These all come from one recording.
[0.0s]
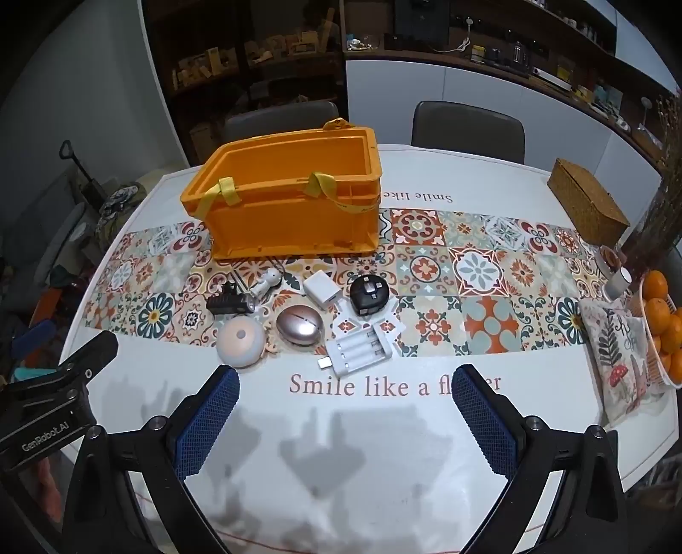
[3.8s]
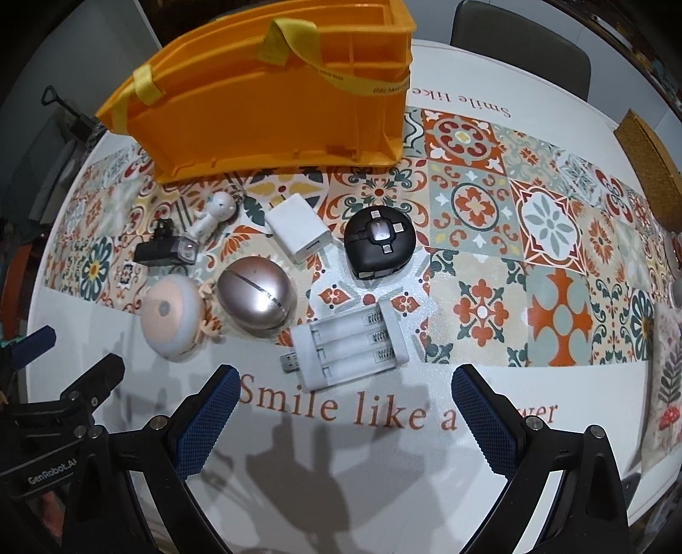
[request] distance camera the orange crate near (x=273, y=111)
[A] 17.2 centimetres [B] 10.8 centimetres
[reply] A
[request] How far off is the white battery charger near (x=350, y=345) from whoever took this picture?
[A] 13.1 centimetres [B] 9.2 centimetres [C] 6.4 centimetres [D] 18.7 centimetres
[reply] D
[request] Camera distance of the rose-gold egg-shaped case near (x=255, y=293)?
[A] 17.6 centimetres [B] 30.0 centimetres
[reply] A
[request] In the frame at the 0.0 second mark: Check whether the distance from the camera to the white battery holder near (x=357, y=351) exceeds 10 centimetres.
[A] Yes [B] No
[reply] A
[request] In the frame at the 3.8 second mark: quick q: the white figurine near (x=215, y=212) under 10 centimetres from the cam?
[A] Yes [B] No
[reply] B
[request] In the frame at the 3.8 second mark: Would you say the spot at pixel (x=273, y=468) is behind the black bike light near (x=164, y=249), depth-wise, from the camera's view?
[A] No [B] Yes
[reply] A
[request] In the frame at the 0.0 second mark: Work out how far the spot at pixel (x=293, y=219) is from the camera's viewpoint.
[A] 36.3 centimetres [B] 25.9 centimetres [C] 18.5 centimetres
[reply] A
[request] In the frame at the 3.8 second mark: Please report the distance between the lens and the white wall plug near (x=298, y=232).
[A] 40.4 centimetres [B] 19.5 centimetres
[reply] B
